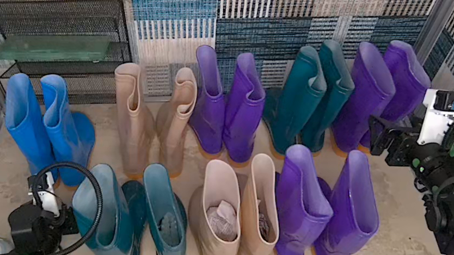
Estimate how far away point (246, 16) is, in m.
1.072
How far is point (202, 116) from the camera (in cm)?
97.6
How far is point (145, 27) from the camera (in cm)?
109.2
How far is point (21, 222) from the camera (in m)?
0.721
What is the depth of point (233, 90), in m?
0.960
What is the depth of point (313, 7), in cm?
105.5
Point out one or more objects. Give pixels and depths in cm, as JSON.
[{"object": "green tray on shelf", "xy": [16, 48], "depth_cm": 99.7}, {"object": "black wire mesh shelf", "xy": [78, 32], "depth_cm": 109.6}]
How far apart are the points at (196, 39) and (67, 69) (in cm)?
38.1
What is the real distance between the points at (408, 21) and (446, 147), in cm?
52.6
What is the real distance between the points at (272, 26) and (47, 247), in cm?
77.0
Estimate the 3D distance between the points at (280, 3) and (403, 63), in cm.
32.5
